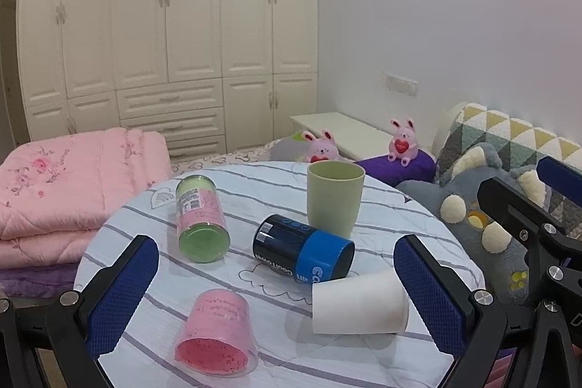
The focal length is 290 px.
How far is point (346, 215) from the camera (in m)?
0.361
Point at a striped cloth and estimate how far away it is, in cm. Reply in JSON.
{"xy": [326, 382], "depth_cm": 18.8}
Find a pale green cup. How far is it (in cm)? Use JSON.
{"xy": [335, 198], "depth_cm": 34.9}
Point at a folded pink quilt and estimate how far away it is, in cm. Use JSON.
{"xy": [58, 193], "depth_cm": 76.4}
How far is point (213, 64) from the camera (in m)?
1.973
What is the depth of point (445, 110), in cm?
117.1
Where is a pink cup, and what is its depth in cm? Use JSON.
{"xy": [217, 334], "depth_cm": 18.5}
